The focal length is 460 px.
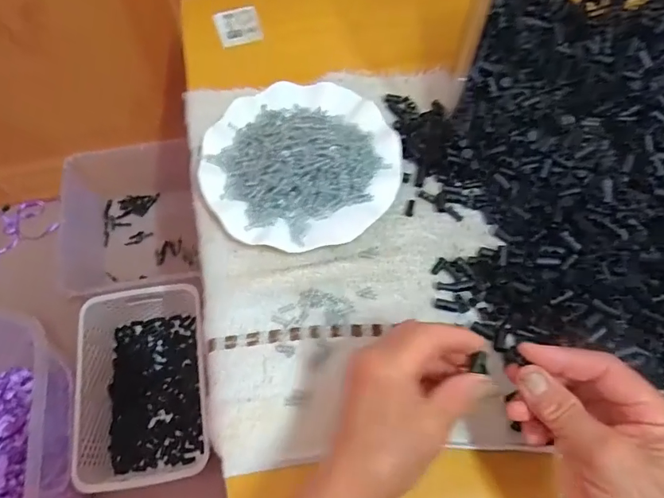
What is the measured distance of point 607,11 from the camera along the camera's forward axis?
48.1cm

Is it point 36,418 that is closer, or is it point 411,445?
point 411,445

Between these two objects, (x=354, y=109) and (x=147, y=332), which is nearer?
(x=354, y=109)

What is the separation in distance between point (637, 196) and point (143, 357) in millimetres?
778

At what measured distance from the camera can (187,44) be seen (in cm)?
52.2

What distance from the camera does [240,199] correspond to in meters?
0.422

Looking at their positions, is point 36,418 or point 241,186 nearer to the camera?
point 241,186

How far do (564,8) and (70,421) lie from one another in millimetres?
854

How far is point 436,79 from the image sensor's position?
0.505 metres

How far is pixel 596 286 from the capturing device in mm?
375

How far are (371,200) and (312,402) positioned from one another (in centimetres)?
18.3

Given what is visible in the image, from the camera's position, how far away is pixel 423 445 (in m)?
0.274

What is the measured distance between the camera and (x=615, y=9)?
47.7 cm

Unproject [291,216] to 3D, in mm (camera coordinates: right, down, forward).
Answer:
(-38, -30, 421)

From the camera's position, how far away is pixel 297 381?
1.198 feet

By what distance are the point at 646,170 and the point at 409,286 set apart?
0.218 meters

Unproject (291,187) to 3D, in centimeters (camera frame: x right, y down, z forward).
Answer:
(-3.7, -5.6, 41.7)

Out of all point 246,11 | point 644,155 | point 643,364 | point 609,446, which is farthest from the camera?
point 246,11

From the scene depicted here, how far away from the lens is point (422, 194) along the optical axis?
17.41 inches

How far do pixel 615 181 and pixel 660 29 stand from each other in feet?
0.628

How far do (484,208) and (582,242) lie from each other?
0.084 metres

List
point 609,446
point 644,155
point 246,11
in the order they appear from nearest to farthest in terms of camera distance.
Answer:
point 609,446, point 644,155, point 246,11

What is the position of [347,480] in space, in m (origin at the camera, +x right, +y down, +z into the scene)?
(0.009, 0.135, 0.271)
